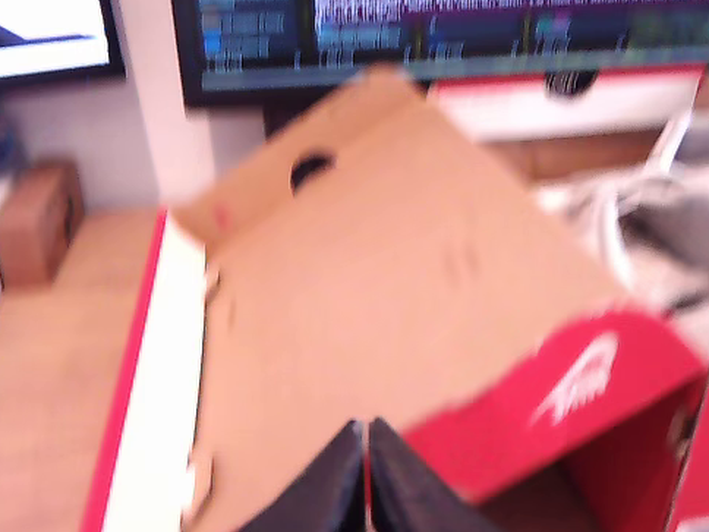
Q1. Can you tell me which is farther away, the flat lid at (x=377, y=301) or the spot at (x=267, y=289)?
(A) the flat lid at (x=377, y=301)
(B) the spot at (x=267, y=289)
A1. (B) the spot at (x=267, y=289)

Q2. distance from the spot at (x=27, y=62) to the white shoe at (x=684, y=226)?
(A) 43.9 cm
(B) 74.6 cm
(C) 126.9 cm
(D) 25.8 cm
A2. (A) 43.9 cm

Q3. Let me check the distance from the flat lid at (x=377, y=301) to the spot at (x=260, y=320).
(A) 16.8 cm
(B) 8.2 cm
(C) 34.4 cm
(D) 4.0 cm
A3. (B) 8.2 cm

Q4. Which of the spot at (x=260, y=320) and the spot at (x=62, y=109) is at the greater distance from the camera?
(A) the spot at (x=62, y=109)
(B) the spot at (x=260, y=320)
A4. (A) the spot at (x=62, y=109)

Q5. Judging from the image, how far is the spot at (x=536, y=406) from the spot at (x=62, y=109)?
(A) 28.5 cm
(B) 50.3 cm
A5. (B) 50.3 cm

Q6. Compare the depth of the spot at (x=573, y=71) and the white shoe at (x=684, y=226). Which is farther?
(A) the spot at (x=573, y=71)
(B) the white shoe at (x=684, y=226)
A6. (A) the spot at (x=573, y=71)

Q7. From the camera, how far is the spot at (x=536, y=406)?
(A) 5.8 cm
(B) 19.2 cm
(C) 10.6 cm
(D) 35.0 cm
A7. (B) 19.2 cm

